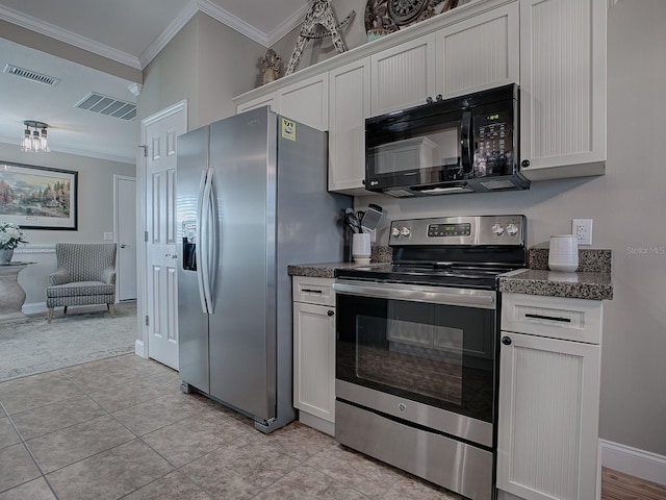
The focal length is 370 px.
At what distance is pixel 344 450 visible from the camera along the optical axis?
1.89 meters

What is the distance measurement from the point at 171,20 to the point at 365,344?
2998mm

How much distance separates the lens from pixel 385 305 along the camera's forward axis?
1.72 metres

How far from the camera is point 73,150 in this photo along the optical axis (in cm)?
586

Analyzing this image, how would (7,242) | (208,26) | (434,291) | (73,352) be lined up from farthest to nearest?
(7,242) → (73,352) → (208,26) → (434,291)

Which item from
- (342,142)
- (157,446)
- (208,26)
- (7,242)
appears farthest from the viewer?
(7,242)

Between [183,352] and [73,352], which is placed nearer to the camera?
[183,352]

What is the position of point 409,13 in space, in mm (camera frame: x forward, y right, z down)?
(2227, 464, -1436)

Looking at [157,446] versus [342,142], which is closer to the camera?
[157,446]

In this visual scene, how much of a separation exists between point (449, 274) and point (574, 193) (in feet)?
2.78

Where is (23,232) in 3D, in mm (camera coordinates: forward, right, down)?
(5395, -4549, -252)

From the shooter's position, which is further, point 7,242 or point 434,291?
point 7,242

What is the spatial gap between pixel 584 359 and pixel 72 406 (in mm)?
2861

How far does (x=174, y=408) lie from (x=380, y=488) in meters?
1.44

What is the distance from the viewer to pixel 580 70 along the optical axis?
1.56 m

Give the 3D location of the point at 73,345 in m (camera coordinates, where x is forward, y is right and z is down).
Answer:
(3.78, -2.67, 0.98)

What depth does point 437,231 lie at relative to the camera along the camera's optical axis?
2182 millimetres

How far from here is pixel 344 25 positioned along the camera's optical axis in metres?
2.69

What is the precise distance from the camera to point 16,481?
5.33 feet

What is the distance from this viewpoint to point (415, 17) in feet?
7.18

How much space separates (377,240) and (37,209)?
18.5 feet

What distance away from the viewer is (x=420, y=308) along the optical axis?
1.60m

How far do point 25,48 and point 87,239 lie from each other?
3832 millimetres
